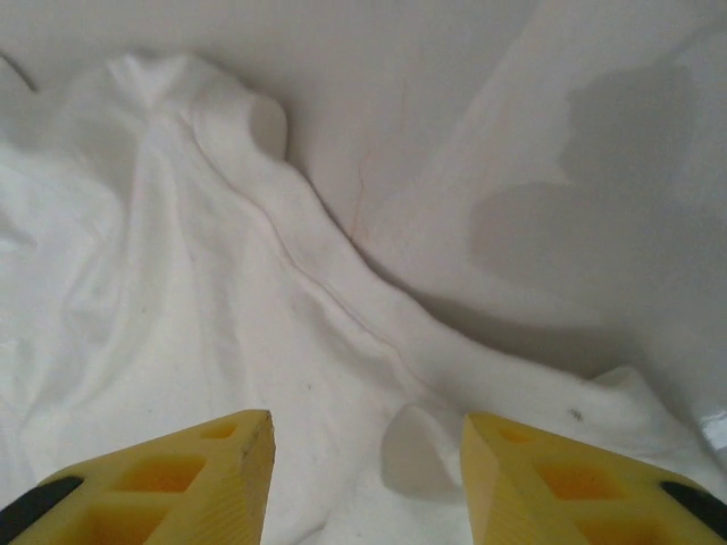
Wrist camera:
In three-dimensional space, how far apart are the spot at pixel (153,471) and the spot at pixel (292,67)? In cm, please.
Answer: 13.6
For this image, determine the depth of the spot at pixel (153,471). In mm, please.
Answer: 72
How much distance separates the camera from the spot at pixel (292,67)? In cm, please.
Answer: 15.7
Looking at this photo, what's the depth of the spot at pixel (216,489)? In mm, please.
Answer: 62
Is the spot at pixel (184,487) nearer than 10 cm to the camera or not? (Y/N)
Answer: Y.
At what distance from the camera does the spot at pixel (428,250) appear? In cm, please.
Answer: 15.2
